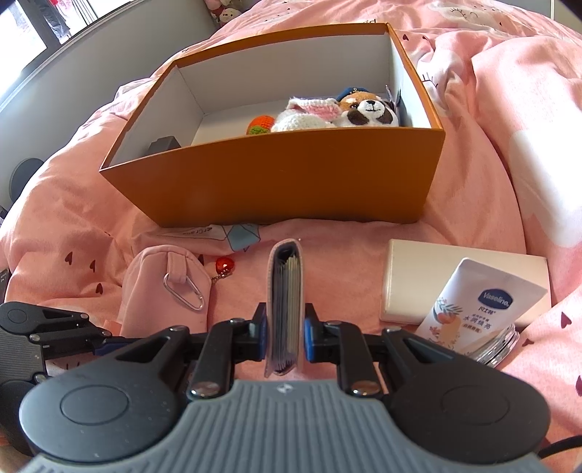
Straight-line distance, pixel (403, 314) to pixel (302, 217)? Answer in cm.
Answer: Approx. 12.7cm
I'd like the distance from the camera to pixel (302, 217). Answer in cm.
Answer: Approx. 25.2cm
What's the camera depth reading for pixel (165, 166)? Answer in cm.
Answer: Approx. 20.6cm
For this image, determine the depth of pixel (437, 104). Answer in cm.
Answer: Approx. 28.6cm
